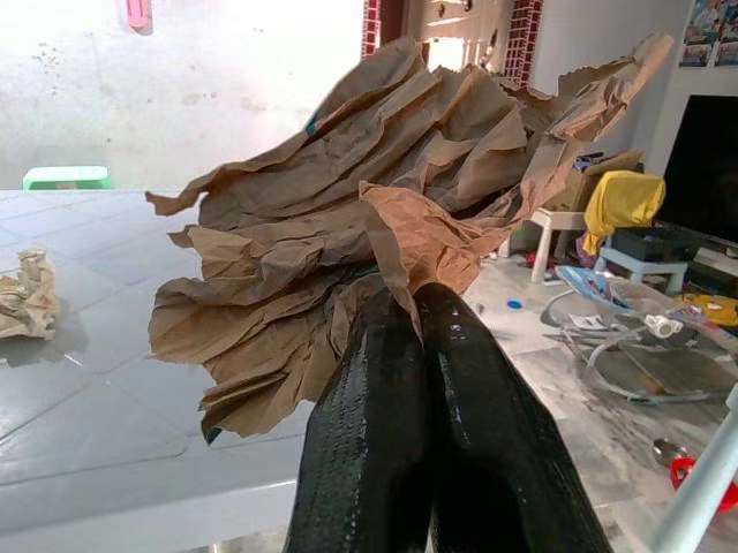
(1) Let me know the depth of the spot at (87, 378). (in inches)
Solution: ~13.8 inches
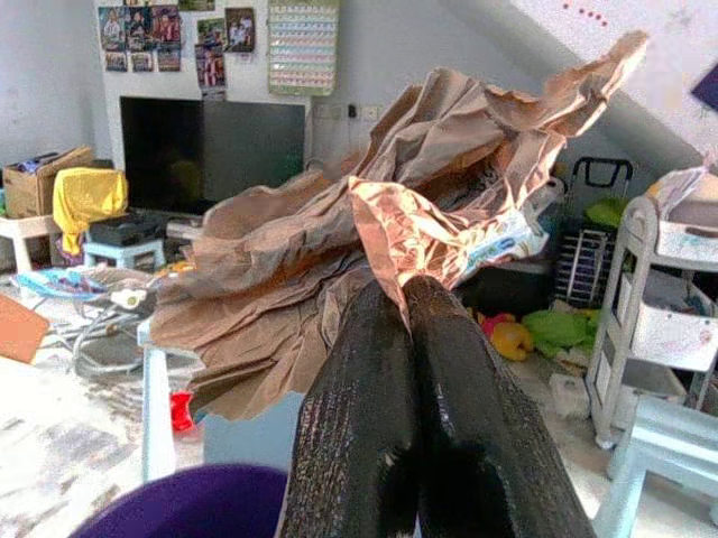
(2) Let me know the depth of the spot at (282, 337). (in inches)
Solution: ~4.8 inches
